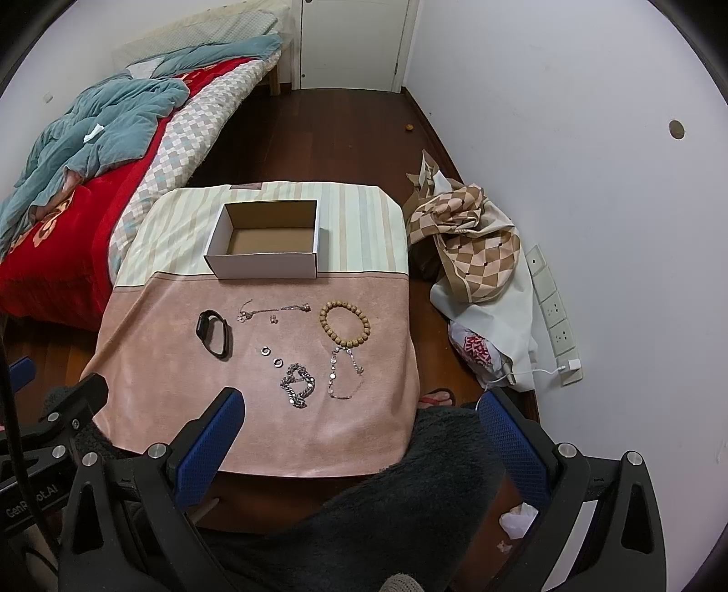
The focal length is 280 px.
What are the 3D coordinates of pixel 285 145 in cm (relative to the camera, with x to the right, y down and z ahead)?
(-43.2, -92.8, 136.0)

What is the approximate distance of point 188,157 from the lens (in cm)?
61.3

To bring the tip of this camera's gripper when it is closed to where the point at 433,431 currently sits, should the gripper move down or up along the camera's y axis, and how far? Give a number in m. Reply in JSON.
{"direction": "down", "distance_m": 0.125}

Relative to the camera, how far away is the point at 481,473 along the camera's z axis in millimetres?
258

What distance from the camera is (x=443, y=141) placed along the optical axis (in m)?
1.366

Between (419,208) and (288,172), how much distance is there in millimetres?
748

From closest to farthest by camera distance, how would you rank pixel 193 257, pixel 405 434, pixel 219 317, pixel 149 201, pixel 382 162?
pixel 405 434
pixel 219 317
pixel 193 257
pixel 149 201
pixel 382 162

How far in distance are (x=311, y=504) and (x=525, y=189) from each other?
121.6 cm

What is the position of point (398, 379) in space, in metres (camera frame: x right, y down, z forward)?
(0.054, 0.103, 0.404)

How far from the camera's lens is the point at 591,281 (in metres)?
0.544

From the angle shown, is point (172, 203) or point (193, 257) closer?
point (193, 257)

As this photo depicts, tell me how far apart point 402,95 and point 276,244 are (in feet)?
7.456

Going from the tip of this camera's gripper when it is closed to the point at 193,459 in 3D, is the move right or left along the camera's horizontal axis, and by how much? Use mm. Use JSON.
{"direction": "left", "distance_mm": 51}

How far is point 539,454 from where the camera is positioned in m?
0.062

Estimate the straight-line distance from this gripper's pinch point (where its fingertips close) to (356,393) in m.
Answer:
0.270

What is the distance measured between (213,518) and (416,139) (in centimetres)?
211.8

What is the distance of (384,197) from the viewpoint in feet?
1.800

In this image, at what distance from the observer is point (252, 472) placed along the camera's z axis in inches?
12.51

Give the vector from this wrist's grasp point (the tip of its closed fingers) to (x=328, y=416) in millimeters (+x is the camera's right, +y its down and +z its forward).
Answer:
(-47, 111, 238)

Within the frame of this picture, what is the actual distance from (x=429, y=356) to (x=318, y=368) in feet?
1.861

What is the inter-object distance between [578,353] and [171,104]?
1.533 meters

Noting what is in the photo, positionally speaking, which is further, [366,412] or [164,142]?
[164,142]

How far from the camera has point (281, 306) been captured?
1.424 feet

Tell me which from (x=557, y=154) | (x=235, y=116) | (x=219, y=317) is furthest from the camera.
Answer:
(x=235, y=116)

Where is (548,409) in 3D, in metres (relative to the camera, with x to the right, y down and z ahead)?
(0.587, 0.314, 0.703)

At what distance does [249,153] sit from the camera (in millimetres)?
1308

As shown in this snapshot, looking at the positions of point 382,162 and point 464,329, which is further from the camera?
point 382,162
